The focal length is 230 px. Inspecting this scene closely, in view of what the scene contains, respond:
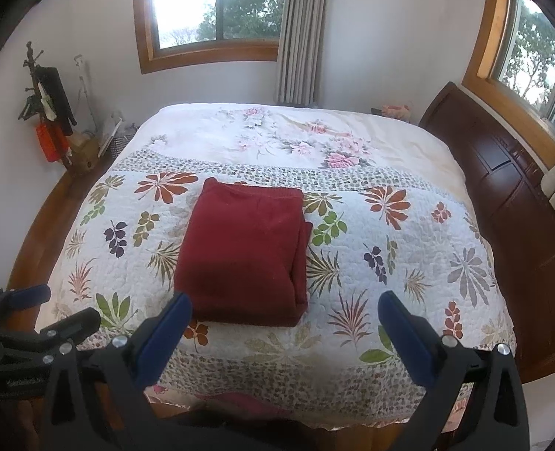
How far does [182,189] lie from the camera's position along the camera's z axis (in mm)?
553

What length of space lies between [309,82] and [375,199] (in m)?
1.57

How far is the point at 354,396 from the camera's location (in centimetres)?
35.1

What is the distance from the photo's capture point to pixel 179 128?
1200 millimetres

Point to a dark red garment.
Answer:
[243, 255]

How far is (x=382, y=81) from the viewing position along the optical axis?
1.64 meters

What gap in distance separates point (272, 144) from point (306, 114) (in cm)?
40.1

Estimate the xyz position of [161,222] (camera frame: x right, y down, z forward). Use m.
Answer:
(-0.276, -0.008, 0.487)

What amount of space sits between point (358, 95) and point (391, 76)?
400 millimetres

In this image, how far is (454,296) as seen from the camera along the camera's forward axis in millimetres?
437

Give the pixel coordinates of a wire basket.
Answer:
(120, 141)

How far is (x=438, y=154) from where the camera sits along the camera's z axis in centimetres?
97.1

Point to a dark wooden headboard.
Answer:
[524, 196]

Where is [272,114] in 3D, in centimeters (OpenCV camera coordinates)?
(-3.6, -66.8, 125.1)

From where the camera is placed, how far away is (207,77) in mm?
1741

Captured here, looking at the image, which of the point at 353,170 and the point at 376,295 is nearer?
the point at 376,295

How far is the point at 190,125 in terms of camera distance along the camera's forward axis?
1.22 metres

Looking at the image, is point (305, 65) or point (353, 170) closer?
point (353, 170)

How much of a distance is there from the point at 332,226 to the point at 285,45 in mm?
1708

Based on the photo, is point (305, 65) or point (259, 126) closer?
point (259, 126)
